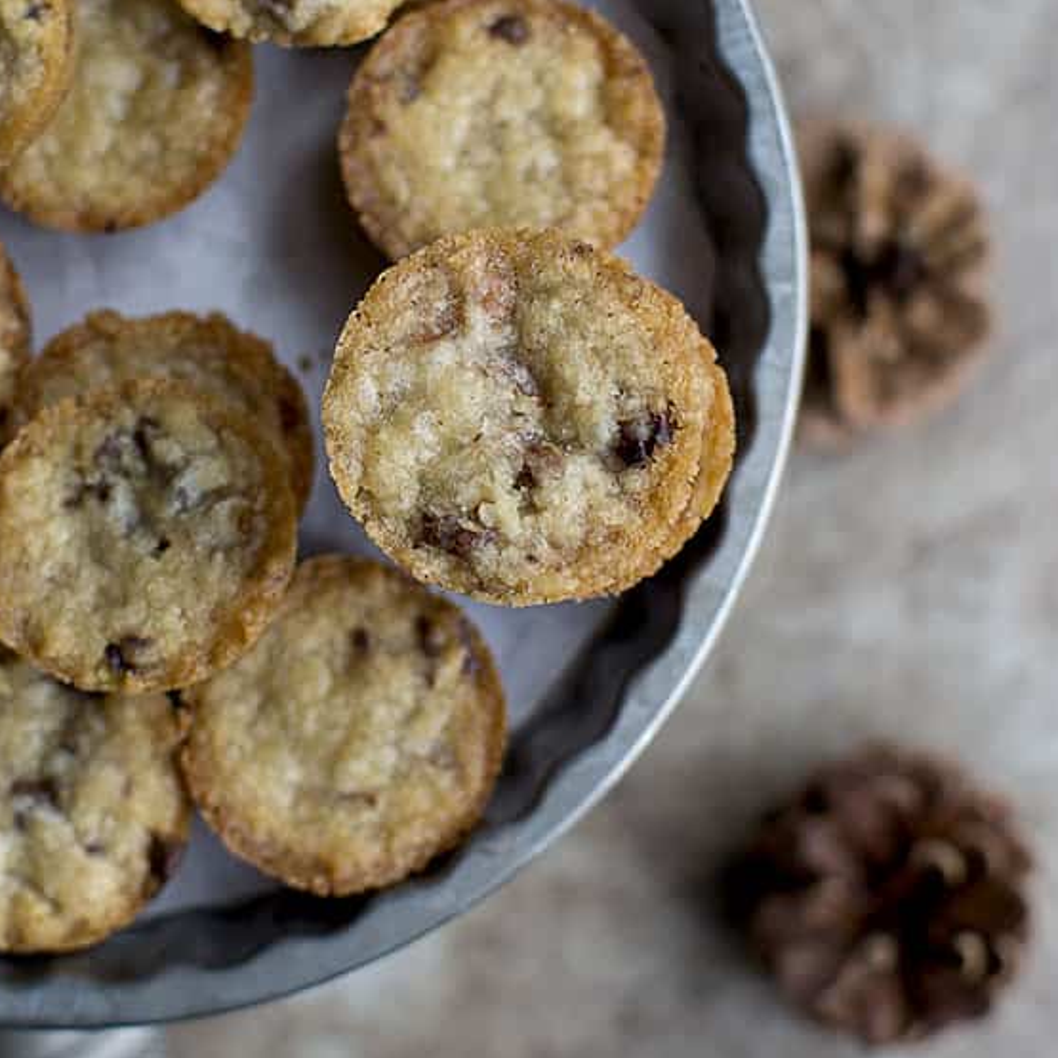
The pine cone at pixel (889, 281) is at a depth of 18 in.
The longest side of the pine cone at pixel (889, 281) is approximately 2 in.
